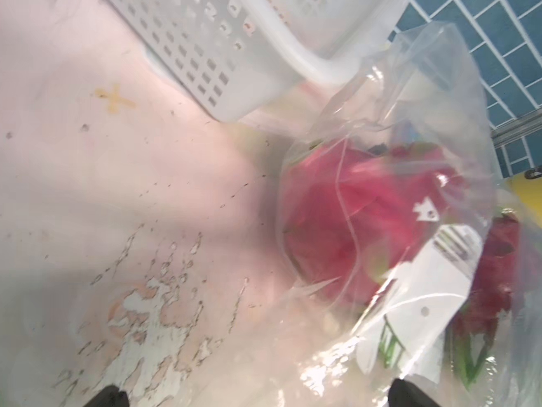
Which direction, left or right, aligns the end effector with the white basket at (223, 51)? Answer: left
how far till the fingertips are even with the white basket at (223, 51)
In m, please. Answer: 0.133
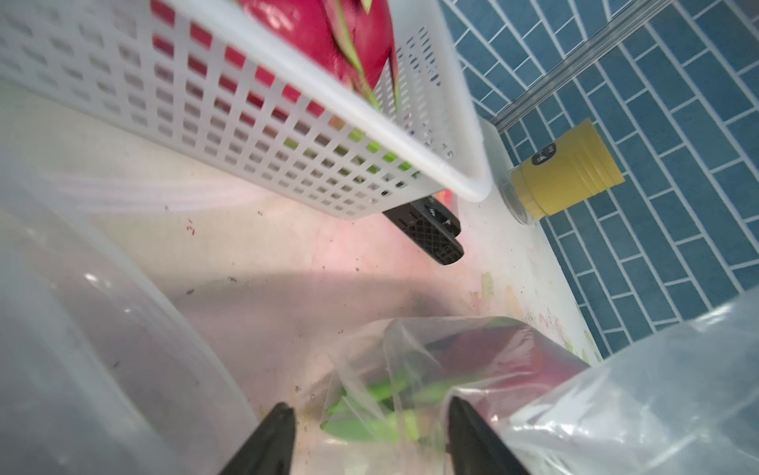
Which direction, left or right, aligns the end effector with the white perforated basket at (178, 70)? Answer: left
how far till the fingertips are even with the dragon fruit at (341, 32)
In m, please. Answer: 0.123
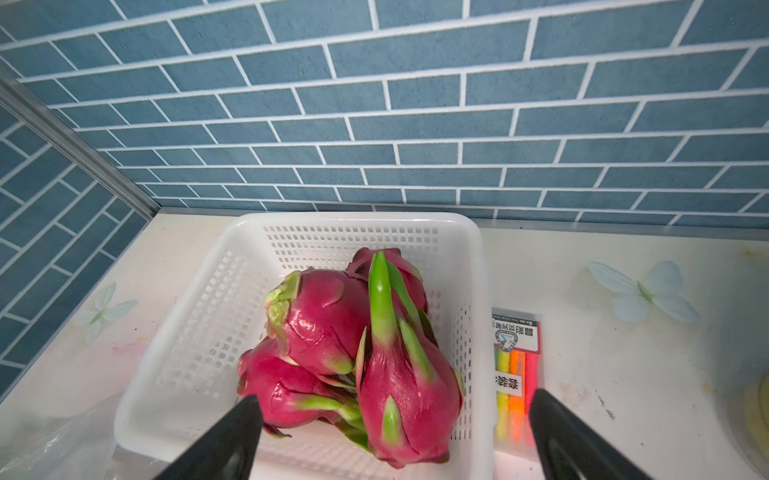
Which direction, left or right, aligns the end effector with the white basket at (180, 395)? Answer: left
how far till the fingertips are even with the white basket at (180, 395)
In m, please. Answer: 0.140
